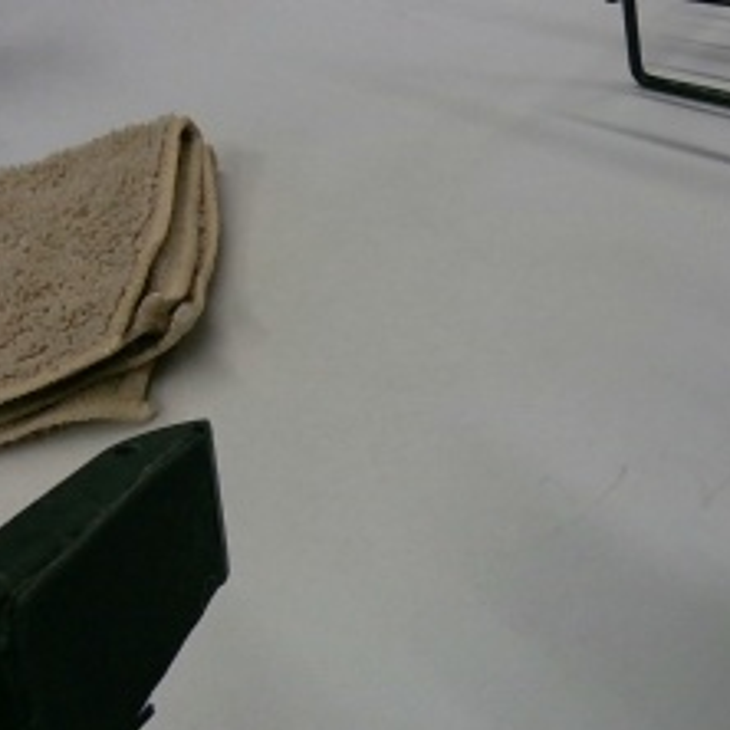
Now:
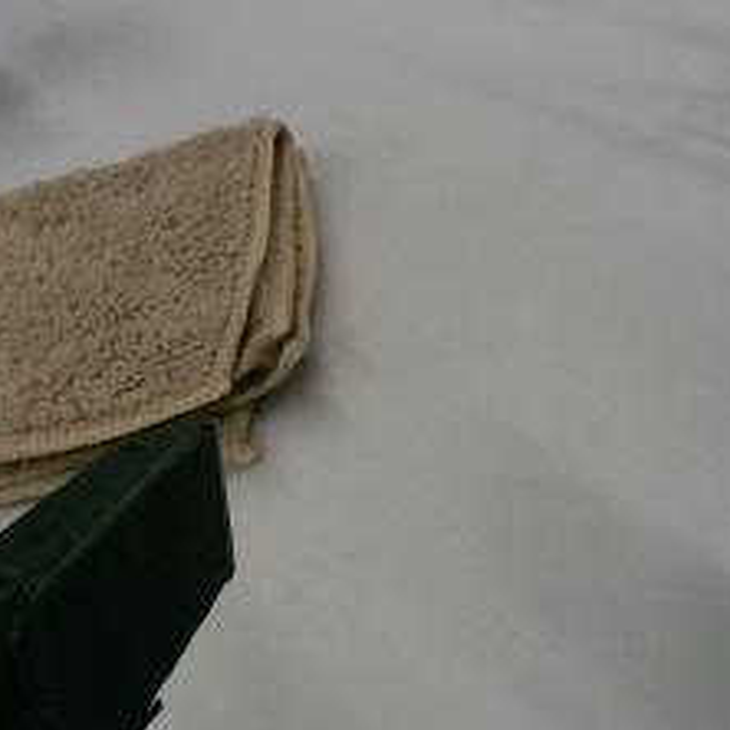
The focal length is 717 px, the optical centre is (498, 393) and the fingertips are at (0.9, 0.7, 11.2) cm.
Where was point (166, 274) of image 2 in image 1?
[75, 256]
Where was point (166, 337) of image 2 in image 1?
[70, 308]
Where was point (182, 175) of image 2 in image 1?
[95, 169]
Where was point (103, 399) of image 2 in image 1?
[8, 364]
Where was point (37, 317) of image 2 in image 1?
out of view
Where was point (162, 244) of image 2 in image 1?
[74, 231]
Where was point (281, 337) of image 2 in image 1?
[174, 301]
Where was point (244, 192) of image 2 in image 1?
[149, 180]
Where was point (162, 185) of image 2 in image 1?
[76, 179]
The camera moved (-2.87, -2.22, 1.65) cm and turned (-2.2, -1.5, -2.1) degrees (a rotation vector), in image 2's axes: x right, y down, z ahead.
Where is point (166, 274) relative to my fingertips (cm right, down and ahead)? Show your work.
Same point in image 1: (75, 256)
Lens distortion: small
Without the rotation = (75, 256) rotated by (2.2, 1.5, 2.1) degrees = (102, 214)
Shift in x = 102 - 166 = -64 px
Pixels from centre = 102 - 498 = -396 px
Depth = (focal length * move right - pixels from centre * move ahead) / shift = (717 * (-2.87) - (-396) * 1.65) / (-64) = (-2057.79 - (-653.4)) / (-64) = -1404.39 / (-64) = 21.9 cm
Right of the camera = (x - centre x) * depth / focal length = (166 - 498) * 21.9 / 717 = -10.1 cm
Down from the camera = (y - centre y) * depth / focal length = (274 - 393) * 21.9 / 717 = -3.6 cm
From the fingertips = (right, down, depth) - fingertips = (-10.1, -3.6, 21.9) - (0.9, 0.7, 11.2) = (-11.0, -4.3, 10.7) cm
Would closing now pinch that exact spot? no
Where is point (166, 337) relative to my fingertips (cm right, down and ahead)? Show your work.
Same point in image 1: (70, 308)
Lens distortion: small
Without the rotation = (70, 308) rotated by (2.2, 1.5, 2.1) degrees = (97, 266)
Shift in y = 266 - 337 = -71 px
Pixels from centre = 266 - 393 = -127 px
Depth = (focal length * move down - pixels from centre * move ahead) / shift = (717 * (-2.22) - (-127) * 1.65) / (-71) = (-1591.74 - (-209.55)) / (-71) = -1382.19 / (-71) = 19.5 cm
Right of the camera = (x - centre x) * depth / focal length = (166 - 498) * 19.5 / 717 = -9.0 cm
Down from the camera = (y - centre y) * depth / focal length = (337 - 393) * 19.5 / 717 = -1.5 cm
From the fingertips = (right, down, depth) - fingertips = (-9.0, -1.5, 19.5) - (0.9, 0.7, 11.2) = (-9.9, -2.2, 8.3) cm
Would closing now pinch that exact spot? no
